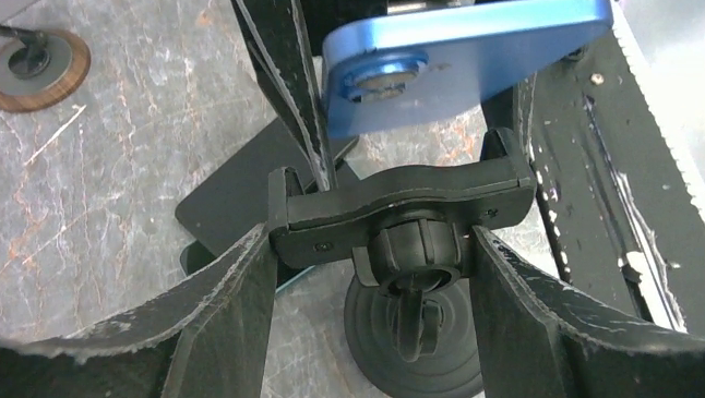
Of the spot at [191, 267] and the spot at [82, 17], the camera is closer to the spot at [191, 267].
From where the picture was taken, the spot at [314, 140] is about 17 centimetres away.
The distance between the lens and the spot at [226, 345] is 9 centimetres.
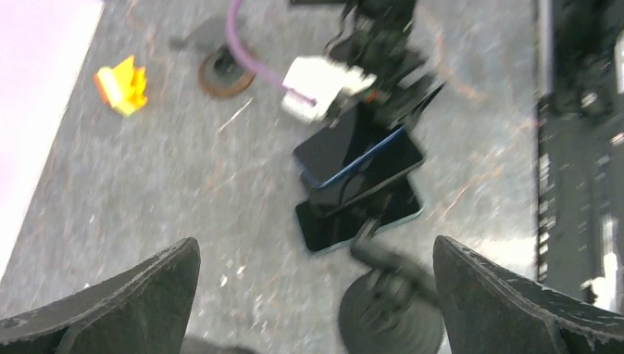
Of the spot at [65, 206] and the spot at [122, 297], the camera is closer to the spot at [122, 297].
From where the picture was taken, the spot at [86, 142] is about 63 centimetres away.
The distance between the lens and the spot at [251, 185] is 53 centimetres.
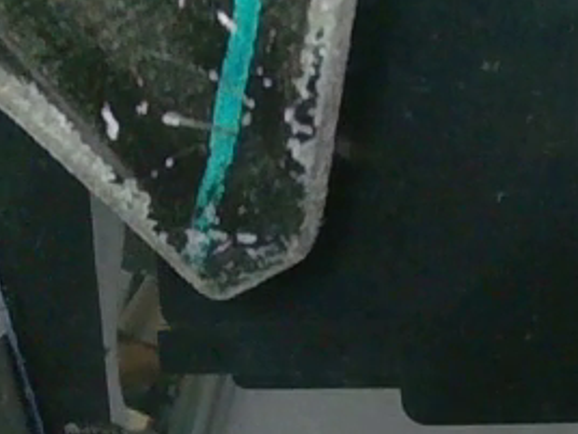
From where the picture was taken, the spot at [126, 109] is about 8 centimetres away.
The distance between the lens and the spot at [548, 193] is 10 centimetres.
